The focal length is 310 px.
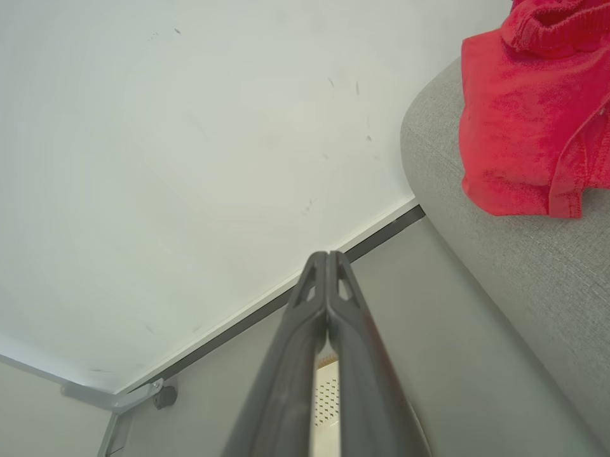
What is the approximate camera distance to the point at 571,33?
16.2 cm

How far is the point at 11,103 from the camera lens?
0.54m

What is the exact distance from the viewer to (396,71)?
537 mm

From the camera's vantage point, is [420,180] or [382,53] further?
[382,53]

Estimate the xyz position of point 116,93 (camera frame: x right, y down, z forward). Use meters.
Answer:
(-0.306, -0.220, 0.542)

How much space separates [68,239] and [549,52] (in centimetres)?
83.8

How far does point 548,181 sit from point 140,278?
0.81 meters

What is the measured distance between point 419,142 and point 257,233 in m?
0.42

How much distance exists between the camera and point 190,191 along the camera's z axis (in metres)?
0.64

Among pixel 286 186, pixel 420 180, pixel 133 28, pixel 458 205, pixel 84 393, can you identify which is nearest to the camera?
pixel 458 205

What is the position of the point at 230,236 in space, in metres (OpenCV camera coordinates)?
(-0.163, 0.018, 0.705)

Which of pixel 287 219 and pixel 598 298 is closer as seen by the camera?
pixel 598 298

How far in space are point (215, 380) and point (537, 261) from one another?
85.0cm

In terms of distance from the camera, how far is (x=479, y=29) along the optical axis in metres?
0.50

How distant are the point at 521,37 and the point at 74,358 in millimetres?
1182

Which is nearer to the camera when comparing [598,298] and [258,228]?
[598,298]

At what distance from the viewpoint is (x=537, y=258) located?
20.8cm

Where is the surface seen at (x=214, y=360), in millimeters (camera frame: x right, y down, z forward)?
(-261, 384, 890)

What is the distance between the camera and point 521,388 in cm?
38.5

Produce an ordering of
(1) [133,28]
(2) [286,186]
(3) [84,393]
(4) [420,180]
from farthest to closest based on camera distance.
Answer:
1. (3) [84,393]
2. (2) [286,186]
3. (1) [133,28]
4. (4) [420,180]

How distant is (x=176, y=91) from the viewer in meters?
0.54

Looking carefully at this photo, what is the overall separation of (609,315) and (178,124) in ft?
2.05

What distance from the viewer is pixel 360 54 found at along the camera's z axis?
1.712 feet
